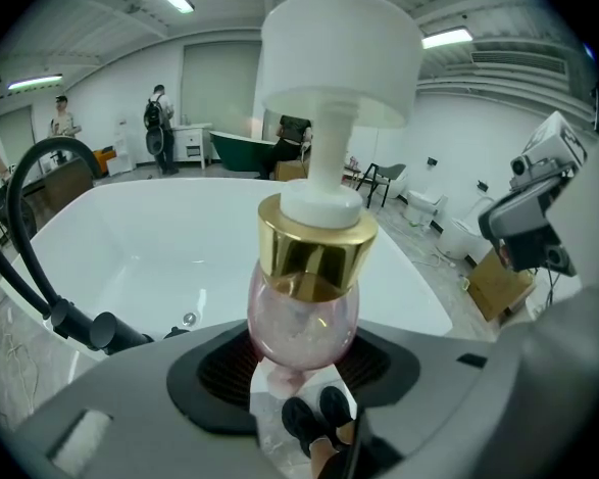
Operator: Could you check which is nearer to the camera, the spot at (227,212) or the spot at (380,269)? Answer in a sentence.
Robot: In the depth comparison of the spot at (227,212) and the spot at (380,269), the closer one is the spot at (380,269).
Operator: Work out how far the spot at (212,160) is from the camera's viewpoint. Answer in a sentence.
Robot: From the viewpoint of this photo, the spot at (212,160) is 2.77 meters away.
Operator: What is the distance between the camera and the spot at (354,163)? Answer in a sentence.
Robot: The depth of the spot at (354,163) is 2.43 meters.
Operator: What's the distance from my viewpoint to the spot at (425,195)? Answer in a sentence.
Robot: The camera sees the spot at (425,195) at a depth of 2.23 meters.
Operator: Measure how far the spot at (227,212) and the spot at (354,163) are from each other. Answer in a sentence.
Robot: The spot at (227,212) and the spot at (354,163) are 2.45 meters apart.
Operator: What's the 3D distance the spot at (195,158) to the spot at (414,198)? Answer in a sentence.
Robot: The segment joining the spot at (195,158) and the spot at (414,198) has a length of 3.85 meters.
